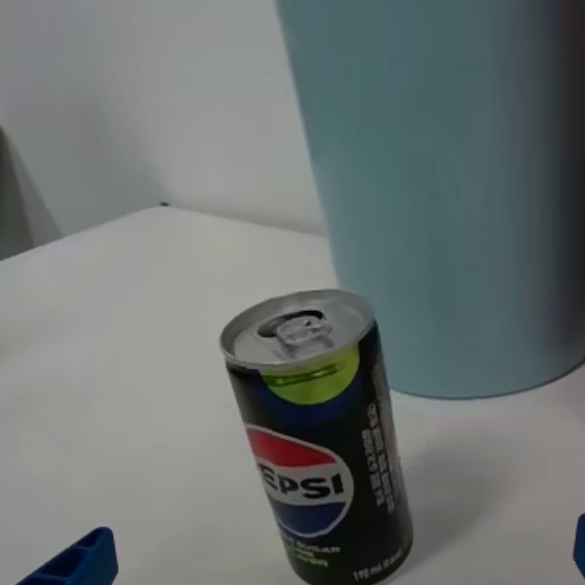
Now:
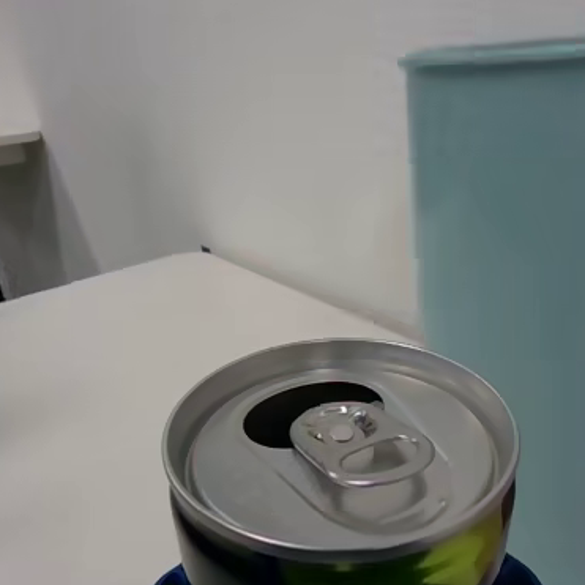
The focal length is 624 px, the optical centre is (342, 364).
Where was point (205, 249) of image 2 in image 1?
[164, 204]
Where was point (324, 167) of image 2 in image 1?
[255, 99]
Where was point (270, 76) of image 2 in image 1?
[197, 22]
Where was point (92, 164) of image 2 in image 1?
[50, 144]
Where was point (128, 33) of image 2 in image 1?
[66, 6]
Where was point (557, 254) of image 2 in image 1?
[390, 77]
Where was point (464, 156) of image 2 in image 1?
[314, 12]
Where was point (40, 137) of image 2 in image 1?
out of view
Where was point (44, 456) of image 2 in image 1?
[29, 365]
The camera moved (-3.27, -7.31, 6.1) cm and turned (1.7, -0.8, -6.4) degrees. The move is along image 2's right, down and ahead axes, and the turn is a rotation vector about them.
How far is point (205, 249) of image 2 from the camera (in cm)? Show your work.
In image 1: (164, 204)
Lens distortion: small
With the camera's turn undone = (164, 204) rotated by (-1.7, 0.8, 6.4) degrees = (192, 206)
Shift in y = 206 − 249 = -43 px
Pixels from centre = 206 − 364 = -158 px
Depth = (focal length × move down − pixels from centre × move ahead) / shift = (624 × (-7.31) − (-158) × 6.1) / (-43) = (-4561.44 − (-963.8)) / (-43) = -3597.64 / (-43) = 83.7 cm
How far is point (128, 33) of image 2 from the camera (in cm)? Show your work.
In image 1: (66, 6)
Lens distortion: too large to triangulate
Estimated depth ≈ 78.9 cm
